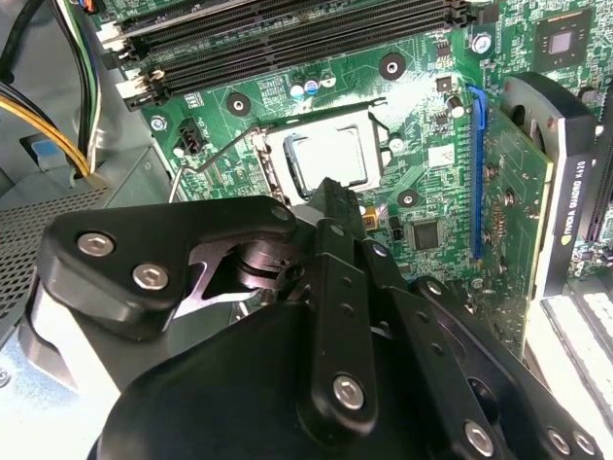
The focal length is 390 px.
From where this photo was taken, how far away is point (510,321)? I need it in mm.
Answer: It's about 198 millimeters away.
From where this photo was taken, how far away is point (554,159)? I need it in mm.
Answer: It's about 129 millimeters away.
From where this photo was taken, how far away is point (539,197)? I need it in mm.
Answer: It's about 137 millimeters away.
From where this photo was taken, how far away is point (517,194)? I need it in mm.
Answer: It's about 156 millimeters away.
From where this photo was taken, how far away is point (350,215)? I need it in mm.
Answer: It's about 146 millimeters away.
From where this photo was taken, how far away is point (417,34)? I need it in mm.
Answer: It's about 165 millimeters away.
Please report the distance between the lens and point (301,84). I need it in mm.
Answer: 184 millimeters from the camera.
